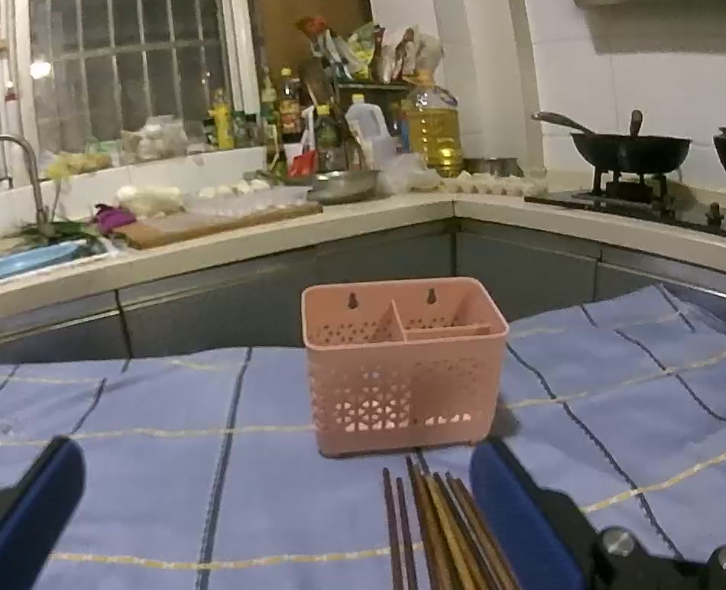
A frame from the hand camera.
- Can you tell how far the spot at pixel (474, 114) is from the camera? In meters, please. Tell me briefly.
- The spot at pixel (474, 114) sits 1.416 meters from the camera.
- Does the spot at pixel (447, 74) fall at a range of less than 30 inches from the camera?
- no
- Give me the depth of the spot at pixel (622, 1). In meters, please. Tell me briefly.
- The estimated depth of the spot at pixel (622, 1) from the camera is 0.909 meters.
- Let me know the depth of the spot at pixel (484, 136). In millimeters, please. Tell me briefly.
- Along the camera's viewing axis, the spot at pixel (484, 136) is 1436 millimeters out.
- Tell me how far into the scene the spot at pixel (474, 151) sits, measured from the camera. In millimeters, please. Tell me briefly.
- From where the picture was taken, the spot at pixel (474, 151) is about 1433 millimeters away.
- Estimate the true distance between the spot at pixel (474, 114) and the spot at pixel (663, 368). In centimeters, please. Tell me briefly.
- The spot at pixel (474, 114) and the spot at pixel (663, 368) are 114.6 centimeters apart.
